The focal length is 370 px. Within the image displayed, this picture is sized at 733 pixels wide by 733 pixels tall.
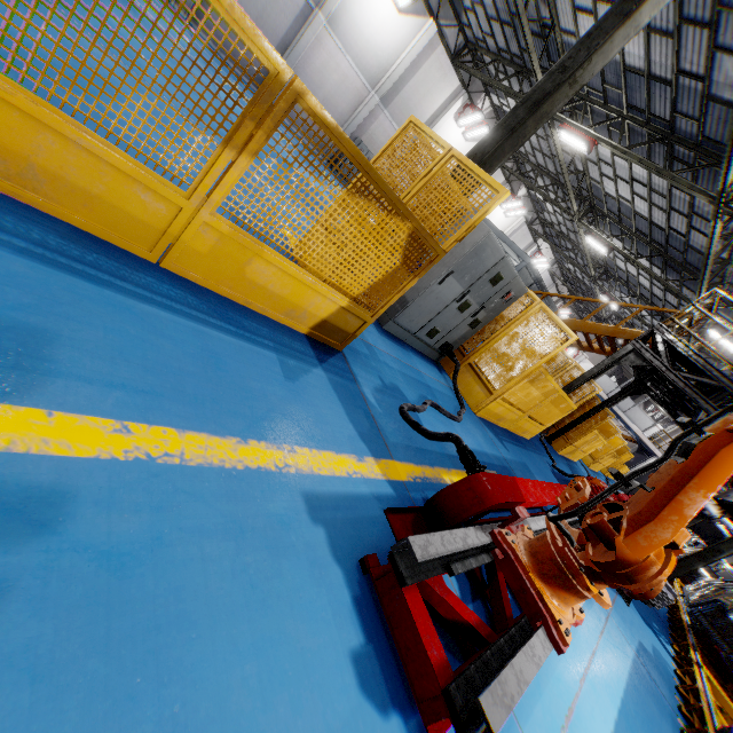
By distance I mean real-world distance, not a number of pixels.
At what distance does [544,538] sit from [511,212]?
98.9 feet

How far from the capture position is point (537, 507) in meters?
5.97

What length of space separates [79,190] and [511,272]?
19.3 feet

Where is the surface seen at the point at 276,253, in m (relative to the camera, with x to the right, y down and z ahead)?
(-0.71, -0.89, 2.88)

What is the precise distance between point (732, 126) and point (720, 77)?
78.1 inches

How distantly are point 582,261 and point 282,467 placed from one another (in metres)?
34.0

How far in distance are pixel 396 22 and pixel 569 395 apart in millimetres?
18644

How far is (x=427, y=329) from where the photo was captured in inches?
259

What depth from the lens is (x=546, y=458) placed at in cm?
1038

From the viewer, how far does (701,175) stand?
1213 centimetres

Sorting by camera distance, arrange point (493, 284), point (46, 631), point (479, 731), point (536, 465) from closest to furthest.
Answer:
point (46, 631) < point (479, 731) < point (493, 284) < point (536, 465)

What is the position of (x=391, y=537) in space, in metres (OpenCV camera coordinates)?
(0.17, 1.18, 2.53)

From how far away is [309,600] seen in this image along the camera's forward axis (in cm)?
173

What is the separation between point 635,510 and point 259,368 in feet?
8.72

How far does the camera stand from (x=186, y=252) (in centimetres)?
260

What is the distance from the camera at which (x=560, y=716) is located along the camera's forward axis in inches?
104

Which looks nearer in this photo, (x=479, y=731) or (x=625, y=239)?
(x=479, y=731)

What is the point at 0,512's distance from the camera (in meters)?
1.13

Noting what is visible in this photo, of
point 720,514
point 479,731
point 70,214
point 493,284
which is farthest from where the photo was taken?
point 720,514

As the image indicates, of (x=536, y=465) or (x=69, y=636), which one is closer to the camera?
(x=69, y=636)

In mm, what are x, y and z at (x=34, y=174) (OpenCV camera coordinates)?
(-1781, -1031, 1969)

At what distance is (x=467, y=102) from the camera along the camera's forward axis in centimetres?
2102

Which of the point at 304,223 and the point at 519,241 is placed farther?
the point at 519,241
